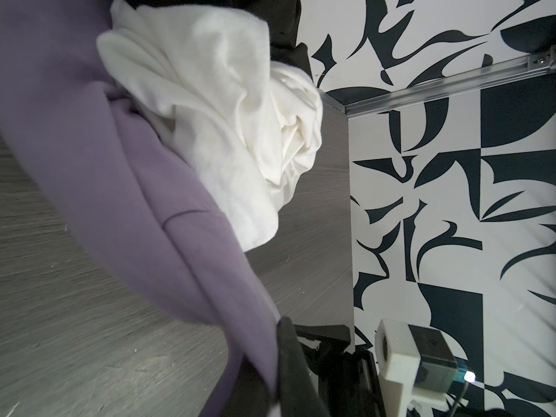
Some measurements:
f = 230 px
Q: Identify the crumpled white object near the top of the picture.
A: It is a bunched-up piece of white cloth.
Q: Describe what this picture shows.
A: Purple and white fabric lies bunched on a grey wood-grain surface beside a black-and-white patterned panel, with part of a gripper and a small device at the lower edge.
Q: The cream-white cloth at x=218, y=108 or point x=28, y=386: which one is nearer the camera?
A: cream-white cloth at x=218, y=108
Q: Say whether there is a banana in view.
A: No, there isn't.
